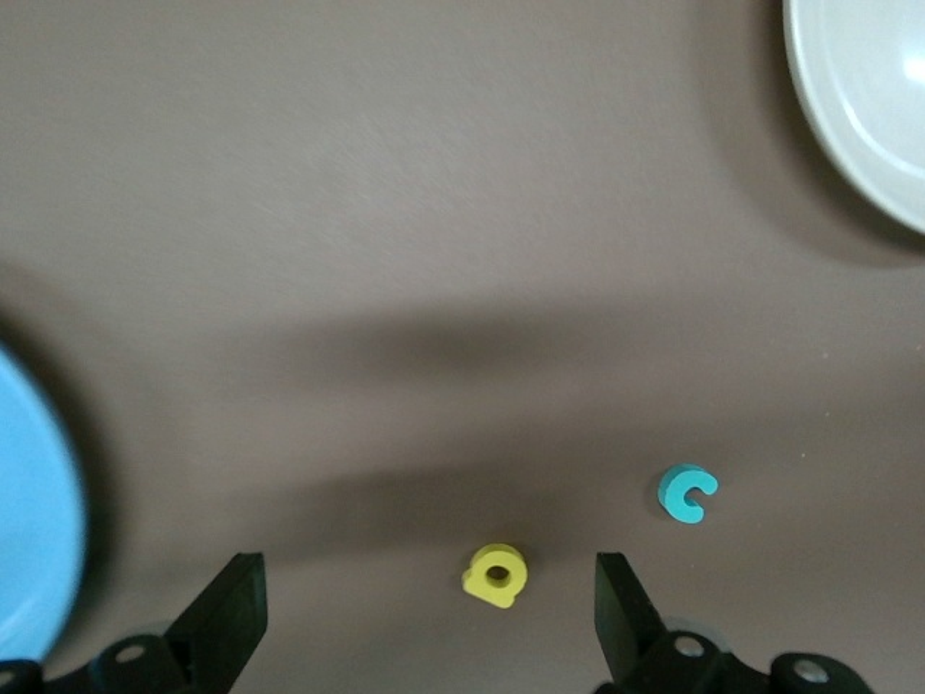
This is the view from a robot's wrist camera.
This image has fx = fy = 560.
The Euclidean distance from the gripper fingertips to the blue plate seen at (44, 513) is 172mm.
